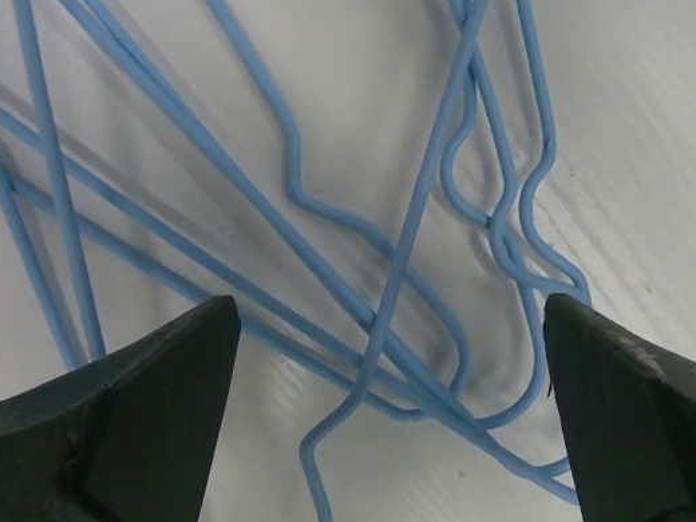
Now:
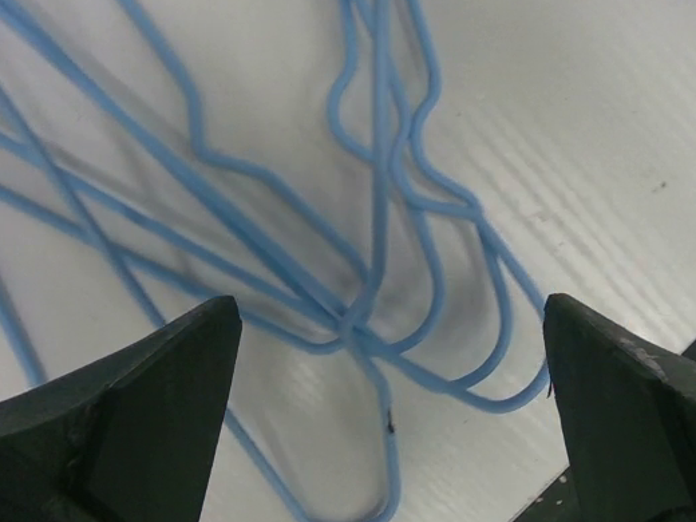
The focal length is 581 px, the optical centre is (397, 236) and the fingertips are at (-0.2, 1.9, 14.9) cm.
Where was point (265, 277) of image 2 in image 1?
[350, 336]
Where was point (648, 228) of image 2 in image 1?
out of view
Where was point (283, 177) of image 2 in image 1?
[380, 228]
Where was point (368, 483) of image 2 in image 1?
out of view
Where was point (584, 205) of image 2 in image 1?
[691, 278]
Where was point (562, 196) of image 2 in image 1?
[670, 267]
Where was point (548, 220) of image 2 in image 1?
[653, 291]
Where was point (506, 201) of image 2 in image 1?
[613, 269]
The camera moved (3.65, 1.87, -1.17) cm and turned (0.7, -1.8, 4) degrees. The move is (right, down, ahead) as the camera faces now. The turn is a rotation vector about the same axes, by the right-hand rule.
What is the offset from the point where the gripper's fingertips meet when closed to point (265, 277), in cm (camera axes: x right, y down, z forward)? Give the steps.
Match in image 1: (350, 336)
Lens distortion: small
Without the rotation = (350, 336) rotated by (-0.7, 1.8, -4) degrees = (376, 346)
Shift in x = 376 - 265 = 111 px
Pixels from centre = 376 - 397 = -21 px
Depth = (focal length * move right - pixels from centre * move ahead) / shift = (581 * 3.65 - (-21) * (-1.17)) / 111 = (2120.65 - 24.57) / 111 = 2096.08 / 111 = 18.9 cm
Right of the camera = (x - centre x) * depth / focal length = (265 - 397) * 18.9 / 581 = -4.3 cm
Down from the camera = (y - centre y) * depth / focal length = (277 - 236) * 18.9 / 581 = 1.3 cm
From the fingertips = (right, down, depth) - fingertips = (-4.3, 1.3, 18.9) - (-0.2, 1.9, 14.9) = (-4.1, -0.6, 4.0) cm
Between the fingers? no
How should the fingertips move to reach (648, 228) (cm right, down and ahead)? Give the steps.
Match in image 1: out of view, so can't triangulate
Depth by eye: about 18.6 cm
Right of the camera = (x - centre x) * depth / focal length = (648 - 397) * 18.6 / 581 = 8.0 cm
Down from the camera = (y - centre y) * depth / focal length = (228 - 236) * 18.6 / 581 = -0.3 cm
From the fingertips = (right, down, depth) - fingertips = (8.0, -0.3, 18.6) - (-0.2, 1.9, 14.9) = (8.2, -2.2, 3.7) cm
Between the fingers? no
